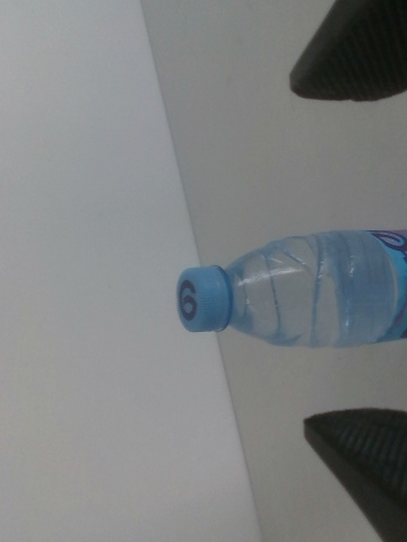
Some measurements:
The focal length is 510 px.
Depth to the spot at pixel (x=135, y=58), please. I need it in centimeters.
66.2 centimetres
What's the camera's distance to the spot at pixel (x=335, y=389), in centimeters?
40.1 centimetres
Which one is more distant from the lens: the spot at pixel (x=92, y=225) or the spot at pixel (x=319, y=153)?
the spot at pixel (x=92, y=225)
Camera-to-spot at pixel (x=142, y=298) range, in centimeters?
54.7 centimetres
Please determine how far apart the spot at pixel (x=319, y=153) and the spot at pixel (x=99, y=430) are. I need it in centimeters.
31.6 centimetres
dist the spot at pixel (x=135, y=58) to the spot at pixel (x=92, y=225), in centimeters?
25.5 centimetres
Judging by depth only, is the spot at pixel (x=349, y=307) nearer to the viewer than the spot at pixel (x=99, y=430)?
yes
